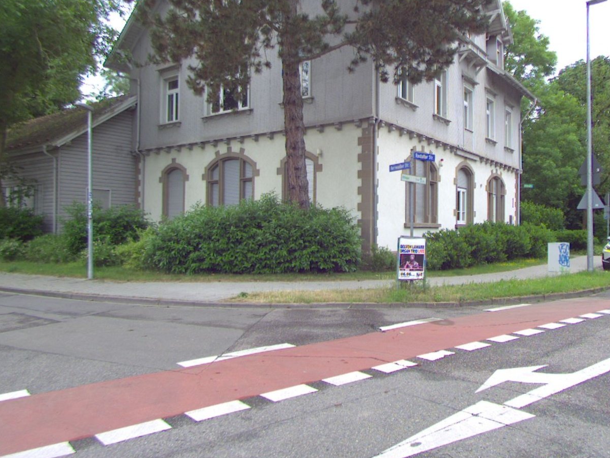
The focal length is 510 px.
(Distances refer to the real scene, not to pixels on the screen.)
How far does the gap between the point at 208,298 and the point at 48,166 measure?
50.1 ft

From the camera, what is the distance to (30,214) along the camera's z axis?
22265mm

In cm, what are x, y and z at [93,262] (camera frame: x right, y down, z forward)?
(-643, 96, 1585)

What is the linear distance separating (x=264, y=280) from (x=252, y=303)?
9.81 feet

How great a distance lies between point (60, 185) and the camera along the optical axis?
71.7ft

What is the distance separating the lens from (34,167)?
23086 mm

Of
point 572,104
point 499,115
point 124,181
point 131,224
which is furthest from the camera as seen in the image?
point 572,104

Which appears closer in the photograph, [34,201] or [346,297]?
[346,297]

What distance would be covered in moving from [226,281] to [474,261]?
30.0ft

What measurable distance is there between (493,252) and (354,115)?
23.1 ft

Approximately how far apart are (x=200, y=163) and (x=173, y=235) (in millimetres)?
7851

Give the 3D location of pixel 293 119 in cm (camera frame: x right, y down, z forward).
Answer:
(-32, -302, 1448)

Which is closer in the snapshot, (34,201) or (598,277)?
(598,277)

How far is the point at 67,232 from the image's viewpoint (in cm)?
1727

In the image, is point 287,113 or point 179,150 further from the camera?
point 179,150

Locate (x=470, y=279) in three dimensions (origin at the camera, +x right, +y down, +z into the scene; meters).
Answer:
(4.50, 1.32, 13.53)

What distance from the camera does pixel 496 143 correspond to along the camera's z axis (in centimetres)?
2525

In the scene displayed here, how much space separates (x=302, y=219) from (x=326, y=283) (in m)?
2.17

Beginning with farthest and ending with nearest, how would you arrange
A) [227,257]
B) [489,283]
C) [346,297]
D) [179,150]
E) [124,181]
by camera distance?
[124,181] > [179,150] > [227,257] > [489,283] > [346,297]

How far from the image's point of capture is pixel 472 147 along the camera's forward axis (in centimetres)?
2255

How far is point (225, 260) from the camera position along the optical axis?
13.6m

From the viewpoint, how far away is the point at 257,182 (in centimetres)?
1931

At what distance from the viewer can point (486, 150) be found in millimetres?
24165
